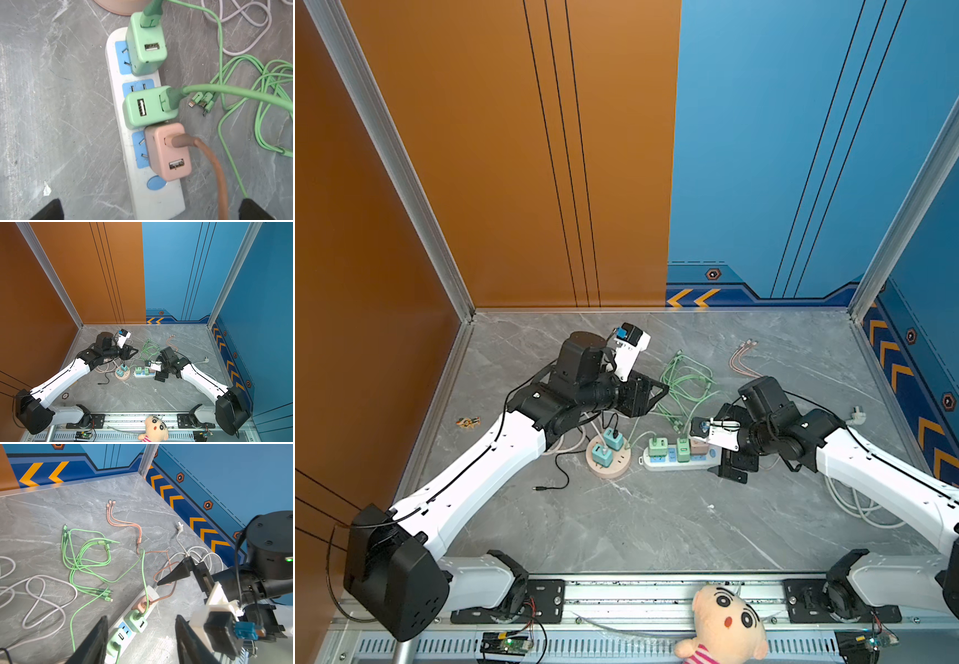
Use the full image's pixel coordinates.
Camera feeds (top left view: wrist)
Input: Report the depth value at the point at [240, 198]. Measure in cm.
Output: Somewhere near 23.2 centimetres.
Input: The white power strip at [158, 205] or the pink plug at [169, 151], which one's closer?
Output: Looks like the pink plug.
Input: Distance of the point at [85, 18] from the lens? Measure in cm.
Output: 21.0 centimetres.
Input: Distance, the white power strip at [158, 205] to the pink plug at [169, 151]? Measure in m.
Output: I'd say 0.071 metres.
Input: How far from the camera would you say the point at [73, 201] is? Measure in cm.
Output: That's 18.9 centimetres.
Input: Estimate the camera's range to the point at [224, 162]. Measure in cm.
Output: Approximately 23.2 centimetres.
